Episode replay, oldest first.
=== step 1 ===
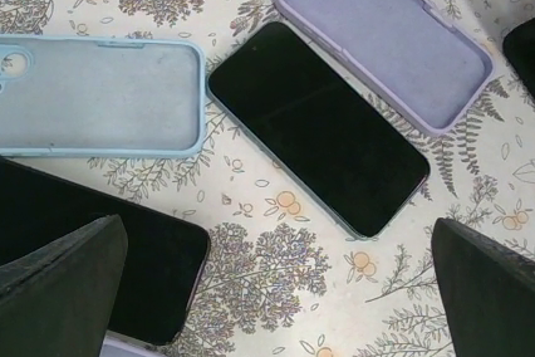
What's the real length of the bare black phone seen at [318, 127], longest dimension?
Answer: Around 14.5 centimeters long.
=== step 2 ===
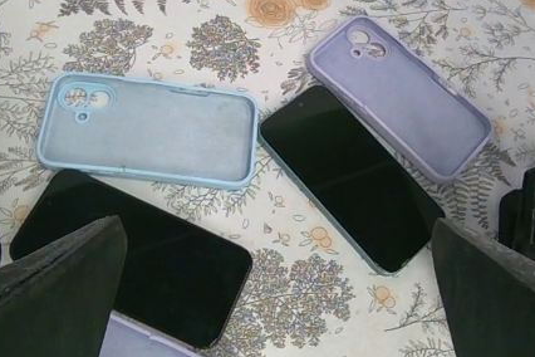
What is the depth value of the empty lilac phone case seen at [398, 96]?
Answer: Depth: 44.0 centimeters.
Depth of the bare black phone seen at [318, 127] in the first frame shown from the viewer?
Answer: It's roughly 34.6 centimeters from the lens.
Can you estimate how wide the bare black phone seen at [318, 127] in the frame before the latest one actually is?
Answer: roughly 7.0 centimeters
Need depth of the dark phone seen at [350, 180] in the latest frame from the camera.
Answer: 39.8 centimeters, roughly.
